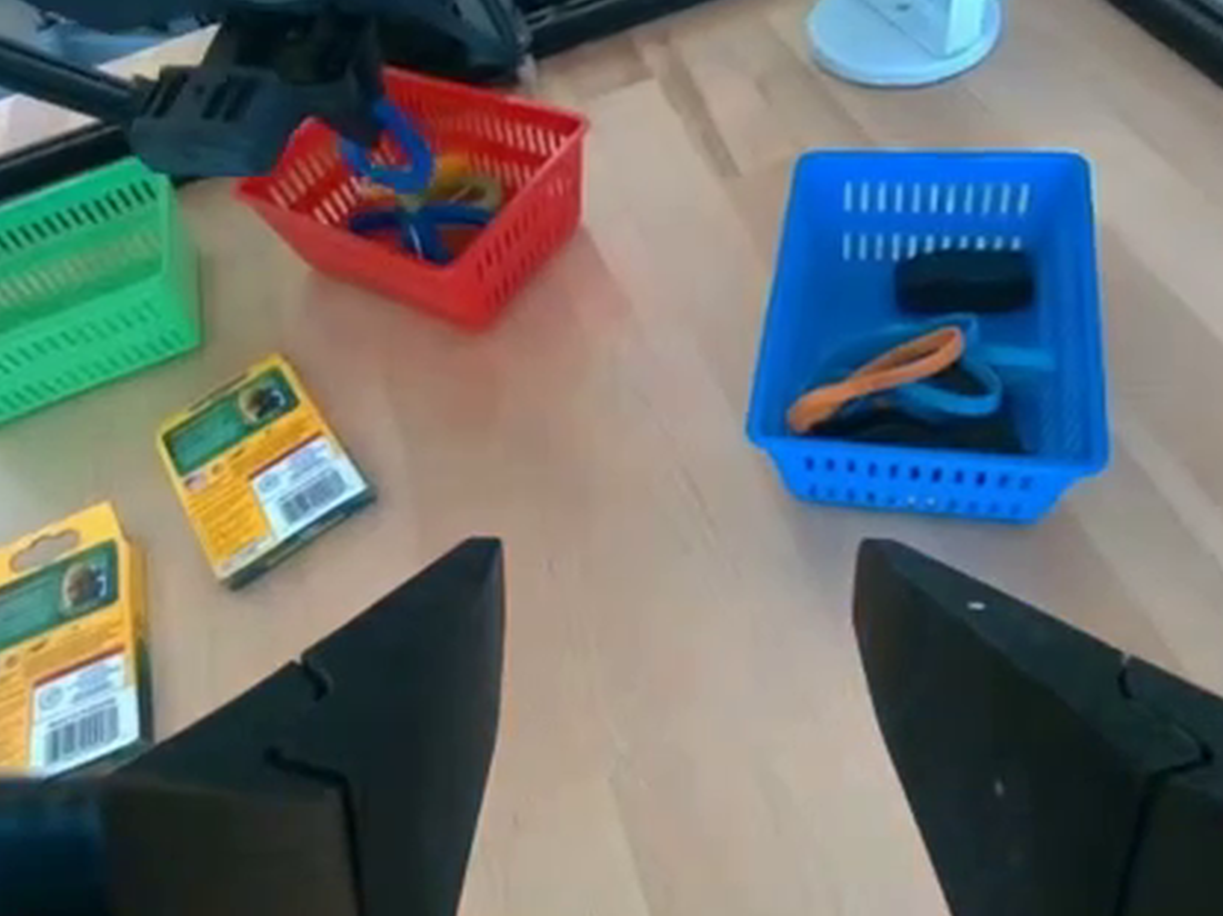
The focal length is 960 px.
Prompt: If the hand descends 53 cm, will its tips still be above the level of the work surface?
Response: no

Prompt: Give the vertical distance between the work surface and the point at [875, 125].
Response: 0.0 cm

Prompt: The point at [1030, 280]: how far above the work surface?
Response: 1.6 cm

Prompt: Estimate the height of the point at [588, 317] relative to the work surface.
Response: 0.0 cm

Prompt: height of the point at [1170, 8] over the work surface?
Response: 1.6 cm

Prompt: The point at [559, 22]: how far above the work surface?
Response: 1.7 cm

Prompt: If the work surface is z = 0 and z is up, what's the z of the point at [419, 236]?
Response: 2.0 cm

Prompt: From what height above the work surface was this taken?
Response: 32.6 cm

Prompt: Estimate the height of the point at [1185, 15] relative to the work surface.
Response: 1.7 cm

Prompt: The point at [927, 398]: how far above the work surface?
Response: 2.8 cm

